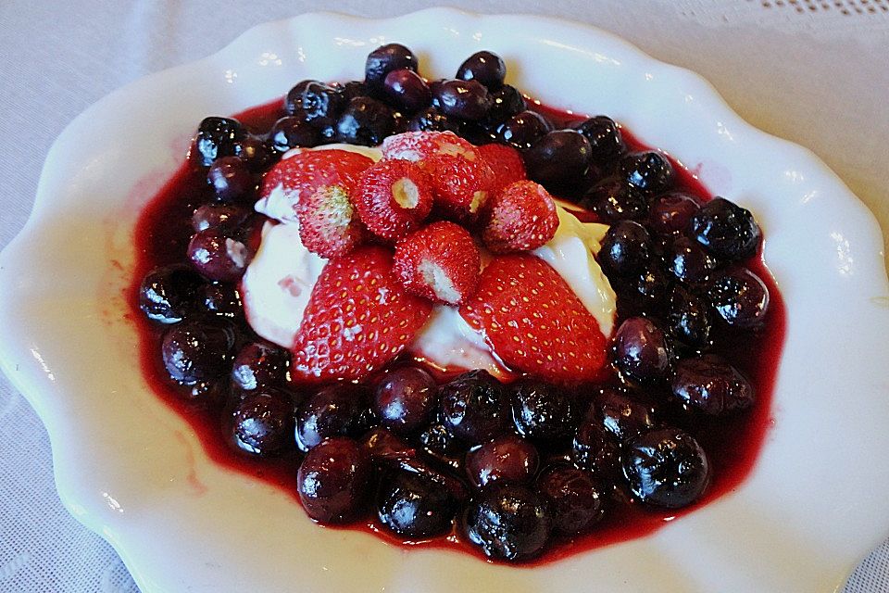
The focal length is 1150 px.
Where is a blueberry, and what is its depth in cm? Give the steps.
Position in the image: (508, 523)
Endpoints: (463, 514), (551, 530)
Apparent size = sqrt((551 - 463)**2 + (530 - 514)**2) = 89 px
Real size ~ 1.4 cm
Distance = focal length * real size / apparent size = 1150 * 1.4 / 89 = 18.1 cm
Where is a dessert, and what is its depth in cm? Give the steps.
Position in the image: (457, 313)
Endpoints: (142, 234), (767, 387)
Apparent size = sqrt((767 - 142)**2 + (387 - 234)**2) = 643 px
Real size ~ 11.3 cm
Distance = focal length * real size / apparent size = 1150 * 11.3 / 643 = 20.2 cm
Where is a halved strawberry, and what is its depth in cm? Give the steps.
Position in the image: (536, 321)
Endpoints: (482, 272), (597, 376)
Apparent size = sqrt((597 - 482)**2 + (376 - 272)**2) = 155 px
Real size ~ 2.7 cm
Distance = focal length * real size / apparent size = 1150 * 2.7 / 155 = 20.0 cm
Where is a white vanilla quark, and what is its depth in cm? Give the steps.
Position in the image: (446, 325)
Endpoints: (244, 275), (613, 292)
Apparent size = sqrt((613 - 244)**2 + (292 - 275)**2) = 369 px
Real size ~ 6.7 cm
Distance = focal length * real size / apparent size = 1150 * 6.7 / 369 = 20.9 cm
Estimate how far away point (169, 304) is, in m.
0.208
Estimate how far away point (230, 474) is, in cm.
18.8
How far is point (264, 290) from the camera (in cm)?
21.0
